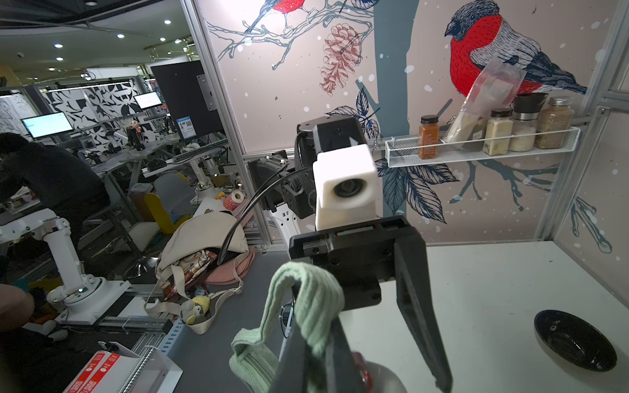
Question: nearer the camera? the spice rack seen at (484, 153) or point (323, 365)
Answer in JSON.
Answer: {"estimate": "point (323, 365)"}

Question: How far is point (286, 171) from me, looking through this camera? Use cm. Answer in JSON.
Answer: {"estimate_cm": 34.3}

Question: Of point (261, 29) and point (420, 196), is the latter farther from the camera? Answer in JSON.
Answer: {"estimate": true}

